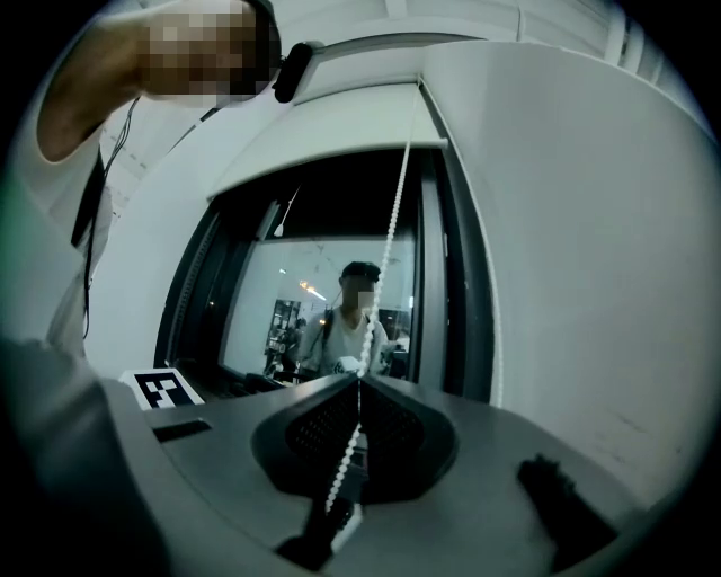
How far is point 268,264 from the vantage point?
58.1 centimetres

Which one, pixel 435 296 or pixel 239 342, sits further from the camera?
pixel 239 342

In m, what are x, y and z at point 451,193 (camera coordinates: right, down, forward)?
(0.155, -0.166, 0.253)

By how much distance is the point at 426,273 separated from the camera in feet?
0.825

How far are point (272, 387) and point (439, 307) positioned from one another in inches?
13.36

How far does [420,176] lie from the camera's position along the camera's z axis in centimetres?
32.3

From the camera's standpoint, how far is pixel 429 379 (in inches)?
7.99

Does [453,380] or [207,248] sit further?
[207,248]

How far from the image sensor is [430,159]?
336 millimetres

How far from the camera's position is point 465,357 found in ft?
0.558

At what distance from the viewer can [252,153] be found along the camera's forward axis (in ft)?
1.484

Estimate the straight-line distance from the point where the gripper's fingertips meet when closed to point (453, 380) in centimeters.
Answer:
16.4

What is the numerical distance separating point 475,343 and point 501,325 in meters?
0.036

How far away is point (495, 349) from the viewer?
0.525ft

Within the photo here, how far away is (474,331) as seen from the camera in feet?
0.574

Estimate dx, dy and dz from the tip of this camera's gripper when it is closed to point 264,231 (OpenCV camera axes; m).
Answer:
(-0.399, -0.290, 0.522)

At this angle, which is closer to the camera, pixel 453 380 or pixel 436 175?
pixel 453 380

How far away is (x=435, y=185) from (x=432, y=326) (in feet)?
0.932

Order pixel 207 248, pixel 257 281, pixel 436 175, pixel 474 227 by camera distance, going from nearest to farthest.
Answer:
1. pixel 474 227
2. pixel 436 175
3. pixel 207 248
4. pixel 257 281

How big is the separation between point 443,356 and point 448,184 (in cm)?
29.3

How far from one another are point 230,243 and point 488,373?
76.7 cm

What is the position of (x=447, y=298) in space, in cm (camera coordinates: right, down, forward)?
(12.5, 1.4, 23.3)

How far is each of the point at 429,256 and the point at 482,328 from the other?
134 mm

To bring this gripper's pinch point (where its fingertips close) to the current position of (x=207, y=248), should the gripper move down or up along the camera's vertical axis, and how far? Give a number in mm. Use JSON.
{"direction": "up", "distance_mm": 184}

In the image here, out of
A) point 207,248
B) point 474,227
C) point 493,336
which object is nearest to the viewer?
point 493,336

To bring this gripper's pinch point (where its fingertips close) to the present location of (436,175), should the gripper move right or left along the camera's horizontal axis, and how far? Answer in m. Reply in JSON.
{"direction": "right", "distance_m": 0.169}

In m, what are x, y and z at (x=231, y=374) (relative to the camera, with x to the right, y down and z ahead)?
(-0.442, 0.291, 0.455)
